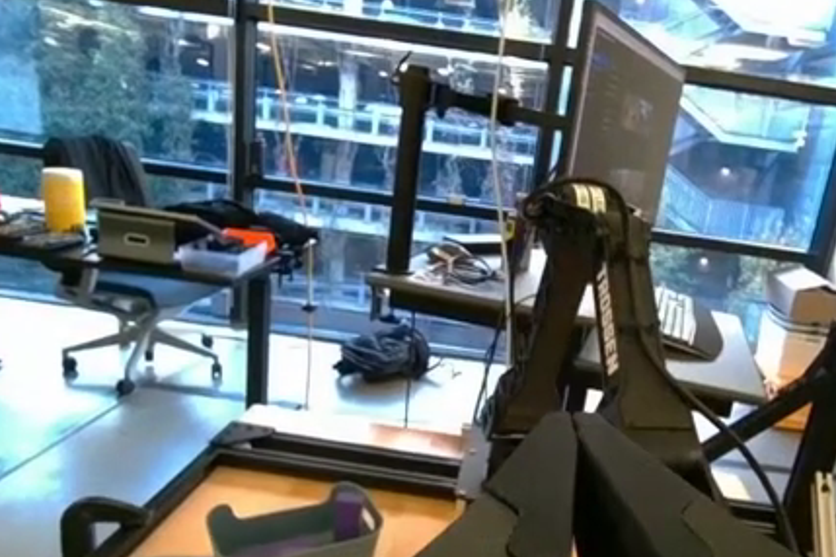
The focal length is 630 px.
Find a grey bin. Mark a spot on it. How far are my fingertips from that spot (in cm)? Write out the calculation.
Where the fingertips would meet: pixel (573, 441), depth ~ 11.0 cm
Grey bin: pixel (324, 532), depth ~ 64.1 cm
Ahead = object depth - fingertip depth = 64.1 - 11.0 = 53.1 cm
Right of the fingertips ~ -20.4 cm
Down from the fingertips ~ 18.6 cm
Straight-line distance = sqrt(ahead**2 + right**2 + down**2) = sqrt(53.1**2 + (-20.4)**2 + 18.6**2) = 59.8 cm
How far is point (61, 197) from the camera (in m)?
2.055
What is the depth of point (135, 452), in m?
2.295
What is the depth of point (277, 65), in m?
3.201
